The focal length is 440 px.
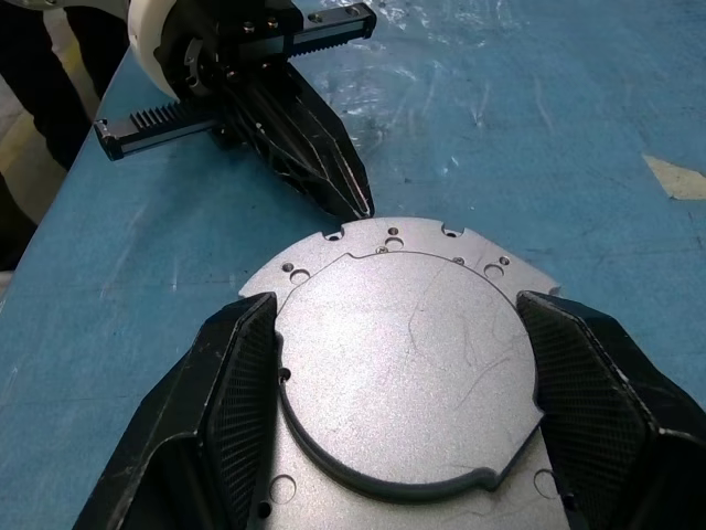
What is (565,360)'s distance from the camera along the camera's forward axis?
0.078 meters

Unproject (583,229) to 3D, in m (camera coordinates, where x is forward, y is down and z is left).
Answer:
(0.161, -0.015, -0.088)

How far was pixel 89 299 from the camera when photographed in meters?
0.160

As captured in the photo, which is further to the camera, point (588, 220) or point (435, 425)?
point (588, 220)

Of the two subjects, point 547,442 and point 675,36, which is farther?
point 675,36

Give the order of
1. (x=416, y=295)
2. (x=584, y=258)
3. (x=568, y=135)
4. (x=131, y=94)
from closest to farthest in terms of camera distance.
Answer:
(x=416, y=295), (x=584, y=258), (x=568, y=135), (x=131, y=94)

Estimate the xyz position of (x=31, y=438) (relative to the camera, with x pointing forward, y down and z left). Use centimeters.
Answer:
(13.2, 5.2, 9.7)

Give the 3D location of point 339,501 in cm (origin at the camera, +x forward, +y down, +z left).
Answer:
(7.4, 4.0, 0.2)

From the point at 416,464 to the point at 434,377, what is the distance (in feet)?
0.055

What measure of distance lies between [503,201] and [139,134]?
139mm

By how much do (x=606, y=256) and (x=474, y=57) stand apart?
0.447 feet

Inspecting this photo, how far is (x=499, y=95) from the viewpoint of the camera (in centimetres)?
21.2

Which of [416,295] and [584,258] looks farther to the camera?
[584,258]

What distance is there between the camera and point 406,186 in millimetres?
180

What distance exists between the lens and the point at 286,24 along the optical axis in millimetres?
151

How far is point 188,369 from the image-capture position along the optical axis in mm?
70

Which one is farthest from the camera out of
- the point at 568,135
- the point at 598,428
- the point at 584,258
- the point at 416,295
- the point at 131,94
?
the point at 131,94

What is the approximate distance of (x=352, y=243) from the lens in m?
0.110

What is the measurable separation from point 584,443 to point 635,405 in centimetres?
1.3

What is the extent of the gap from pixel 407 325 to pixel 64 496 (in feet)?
0.364

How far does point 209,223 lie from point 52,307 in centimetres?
6.4

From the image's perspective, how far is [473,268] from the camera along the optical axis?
0.104 meters

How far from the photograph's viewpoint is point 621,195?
17.0 cm
